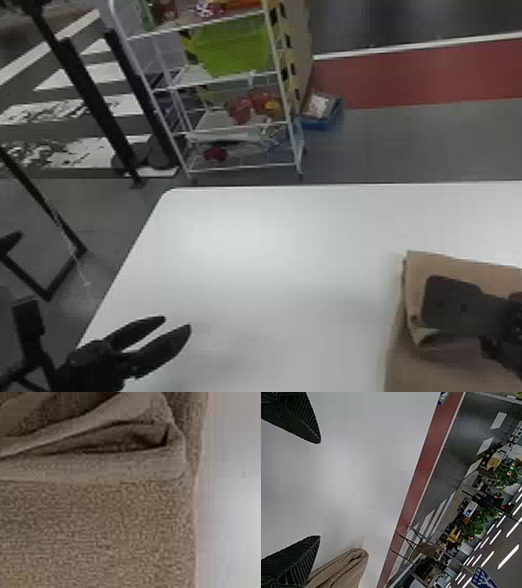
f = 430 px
How far back from the lens is pixel [81, 465]? Use a full sentence.
=> The distance from the camera to pixel [81, 465] is 20.2 cm.
How far back from the lens is pixel [128, 534]? Use a full sentence.
=> The distance from the camera to pixel [128, 534] is 22.9 cm.
How far back from the lens is pixel [153, 457]? Use a full sentence.
=> The distance from the camera to pixel [153, 457] is 20.5 cm.
How far back from the lens is pixel [48, 549]? Use a full sentence.
=> The distance from the camera to pixel [48, 549] is 22.7 cm.
How far back from the lens is pixel [211, 514]? Use a full sentence.
=> The distance from the camera to pixel [211, 514] is 27.3 cm.
